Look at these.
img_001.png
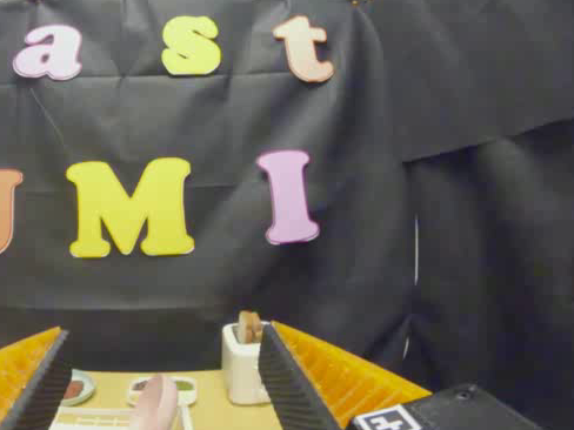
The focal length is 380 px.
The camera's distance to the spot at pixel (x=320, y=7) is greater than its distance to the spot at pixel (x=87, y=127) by 26.4 cm.
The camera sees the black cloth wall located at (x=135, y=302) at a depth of 96.5 cm.
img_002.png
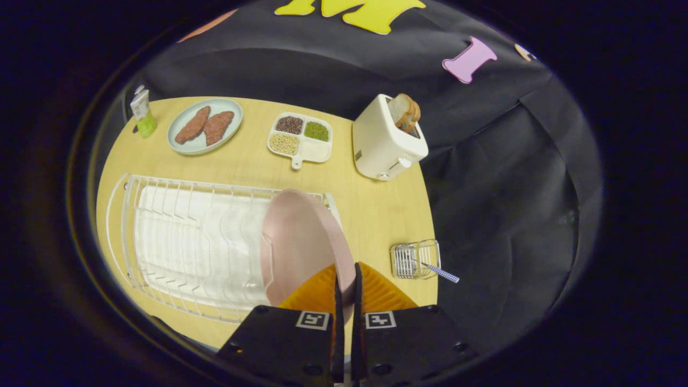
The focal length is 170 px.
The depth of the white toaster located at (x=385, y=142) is 36.2 cm.
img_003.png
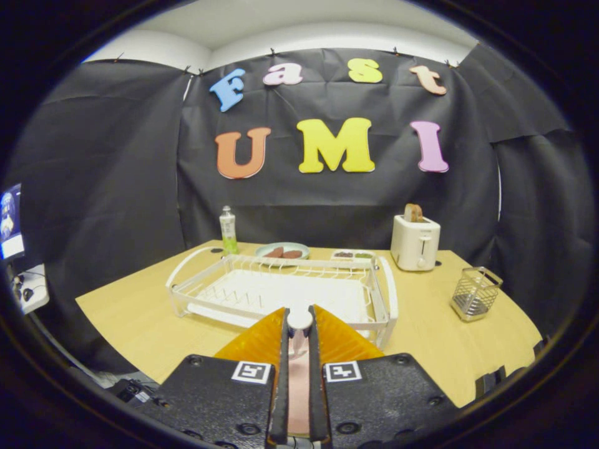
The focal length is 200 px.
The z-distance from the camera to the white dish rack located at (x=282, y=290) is 45.7 cm.
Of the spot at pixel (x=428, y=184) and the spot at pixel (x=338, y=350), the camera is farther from the spot at pixel (x=428, y=184).
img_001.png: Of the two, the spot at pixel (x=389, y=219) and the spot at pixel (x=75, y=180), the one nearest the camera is the spot at pixel (x=75, y=180).
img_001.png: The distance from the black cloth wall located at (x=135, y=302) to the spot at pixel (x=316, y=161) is 70.5 cm.
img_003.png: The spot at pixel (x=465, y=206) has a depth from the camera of 73.4 cm.
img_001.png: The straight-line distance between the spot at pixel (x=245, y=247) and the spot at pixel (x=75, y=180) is 52.4 cm.
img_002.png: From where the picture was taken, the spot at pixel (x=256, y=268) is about 26.6 cm away.
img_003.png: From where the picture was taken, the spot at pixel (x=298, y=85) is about 79.8 cm away.
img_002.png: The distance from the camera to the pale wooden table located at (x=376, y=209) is 47.2 cm.
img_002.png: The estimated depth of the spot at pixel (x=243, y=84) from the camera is 36.3 cm.
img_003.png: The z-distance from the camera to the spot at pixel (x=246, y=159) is 91.4 cm.
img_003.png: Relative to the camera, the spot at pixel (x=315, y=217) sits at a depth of 90.9 cm.
